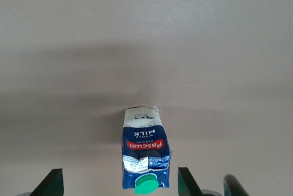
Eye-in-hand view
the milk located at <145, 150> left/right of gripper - Right.
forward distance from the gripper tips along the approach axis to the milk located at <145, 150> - 11.0cm.
